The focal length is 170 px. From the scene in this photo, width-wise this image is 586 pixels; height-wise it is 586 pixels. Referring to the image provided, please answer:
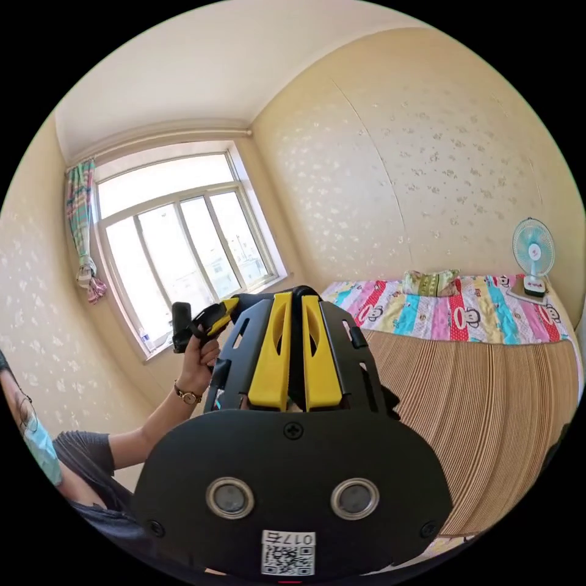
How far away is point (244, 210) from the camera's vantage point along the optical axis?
202.0cm

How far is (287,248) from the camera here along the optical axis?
213.4 centimetres

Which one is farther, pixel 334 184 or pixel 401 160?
pixel 334 184

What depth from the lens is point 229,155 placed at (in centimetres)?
175.1

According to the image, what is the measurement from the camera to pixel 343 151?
116.3 centimetres

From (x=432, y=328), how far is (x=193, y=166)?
2862mm

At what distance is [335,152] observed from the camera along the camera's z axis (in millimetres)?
1218

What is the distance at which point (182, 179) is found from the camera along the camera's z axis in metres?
1.490

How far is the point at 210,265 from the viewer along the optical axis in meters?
1.780

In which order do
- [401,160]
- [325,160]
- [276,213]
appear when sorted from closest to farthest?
[401,160] < [325,160] < [276,213]

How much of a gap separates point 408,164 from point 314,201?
3.353 ft

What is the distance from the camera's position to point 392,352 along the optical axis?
78.9cm

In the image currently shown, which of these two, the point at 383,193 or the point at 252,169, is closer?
the point at 383,193

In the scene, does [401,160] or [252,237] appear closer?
[401,160]

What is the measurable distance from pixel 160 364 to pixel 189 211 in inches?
65.28

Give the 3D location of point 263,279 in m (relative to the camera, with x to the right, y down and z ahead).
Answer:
(-0.387, -0.266, 2.152)

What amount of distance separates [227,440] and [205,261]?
2016 mm

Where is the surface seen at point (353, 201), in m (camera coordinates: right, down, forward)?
(0.553, -0.917, 1.397)

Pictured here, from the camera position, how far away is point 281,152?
1588mm

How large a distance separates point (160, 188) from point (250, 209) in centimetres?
116.6

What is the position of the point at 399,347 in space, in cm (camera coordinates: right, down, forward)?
(56.5, 24.9, 79.9)

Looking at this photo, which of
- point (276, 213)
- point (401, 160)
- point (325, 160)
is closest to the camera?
point (401, 160)

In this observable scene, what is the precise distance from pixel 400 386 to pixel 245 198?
95.80 inches
